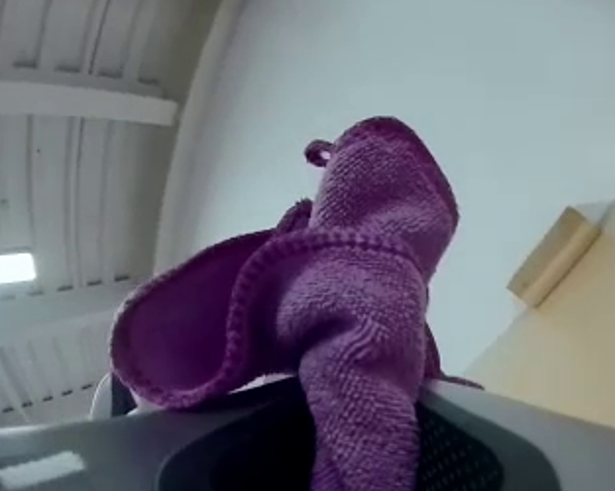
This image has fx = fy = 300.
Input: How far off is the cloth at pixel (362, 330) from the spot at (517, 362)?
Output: 0.481 metres.
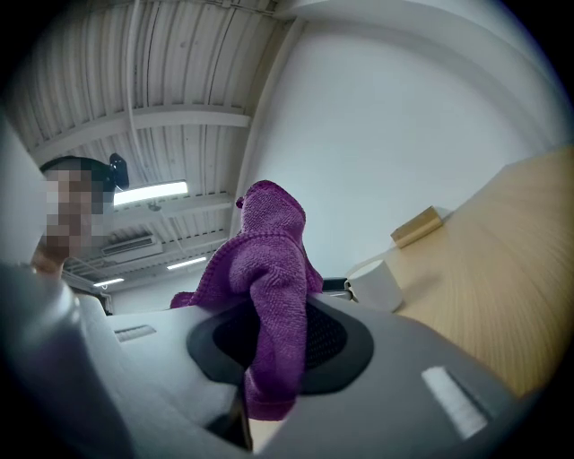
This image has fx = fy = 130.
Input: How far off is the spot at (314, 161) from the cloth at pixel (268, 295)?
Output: 0.994 metres.
